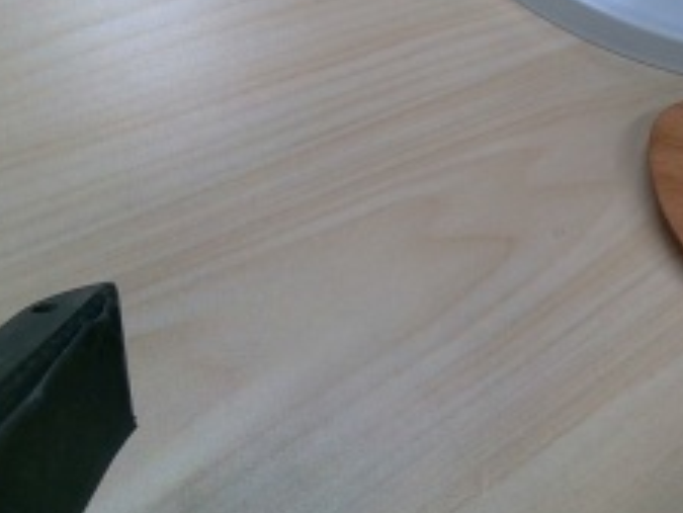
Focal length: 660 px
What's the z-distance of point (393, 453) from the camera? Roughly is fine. Looks like 0.14 m.
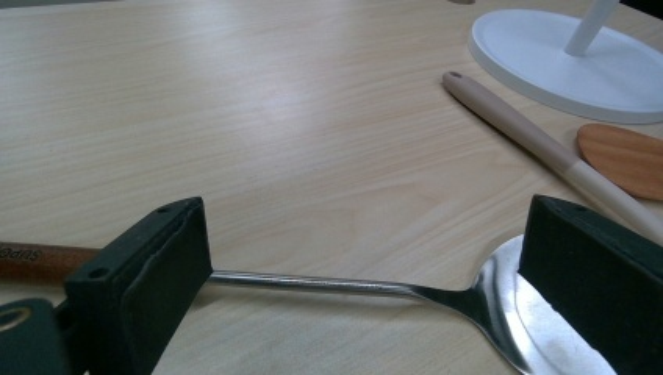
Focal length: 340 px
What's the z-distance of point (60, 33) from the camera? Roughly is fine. Looks like 0.30 m.
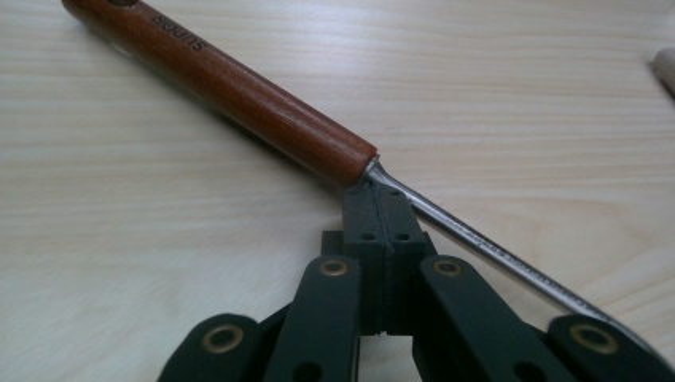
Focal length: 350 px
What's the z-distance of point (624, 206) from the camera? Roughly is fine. Looks like 0.14 m.
